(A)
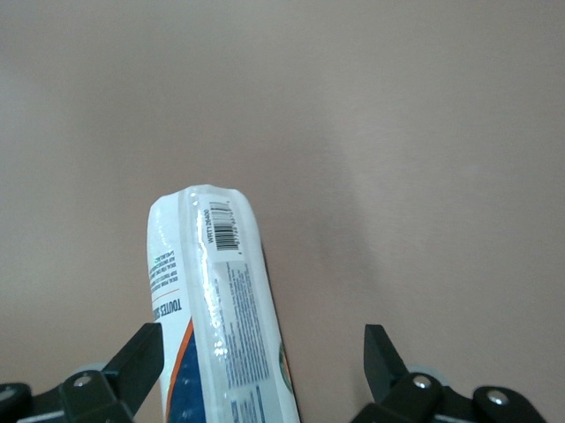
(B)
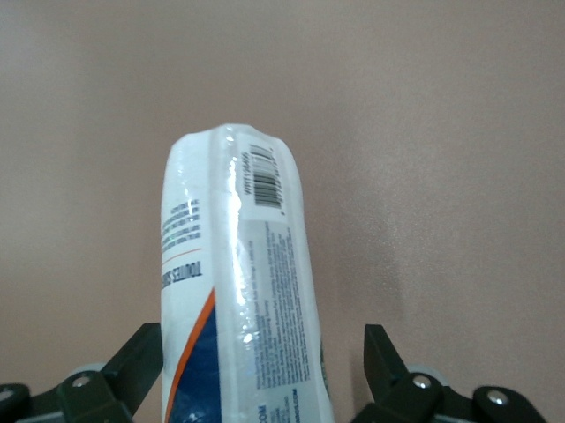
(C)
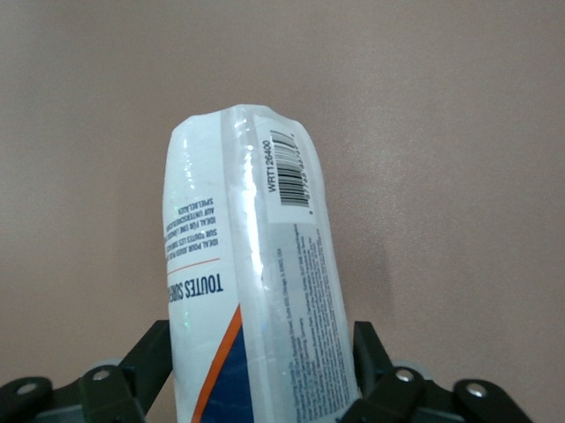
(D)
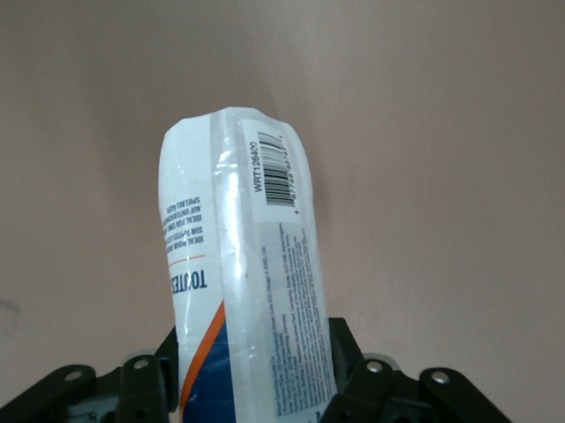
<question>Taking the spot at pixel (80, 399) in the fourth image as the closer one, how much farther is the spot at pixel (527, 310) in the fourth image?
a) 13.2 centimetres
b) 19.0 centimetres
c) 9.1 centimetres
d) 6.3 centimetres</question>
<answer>a)</answer>
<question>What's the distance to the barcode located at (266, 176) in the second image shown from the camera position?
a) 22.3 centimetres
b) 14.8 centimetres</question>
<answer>b)</answer>
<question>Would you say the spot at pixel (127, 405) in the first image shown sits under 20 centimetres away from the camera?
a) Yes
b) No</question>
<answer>a)</answer>
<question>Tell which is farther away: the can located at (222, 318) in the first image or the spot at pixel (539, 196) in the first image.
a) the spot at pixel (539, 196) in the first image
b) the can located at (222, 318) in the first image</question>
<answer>a)</answer>
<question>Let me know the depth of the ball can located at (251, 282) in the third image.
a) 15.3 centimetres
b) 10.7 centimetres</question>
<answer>b)</answer>
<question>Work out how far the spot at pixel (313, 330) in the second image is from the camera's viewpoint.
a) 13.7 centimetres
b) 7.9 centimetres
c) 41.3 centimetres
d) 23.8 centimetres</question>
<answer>a)</answer>
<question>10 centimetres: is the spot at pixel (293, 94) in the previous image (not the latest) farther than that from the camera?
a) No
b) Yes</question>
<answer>b)</answer>
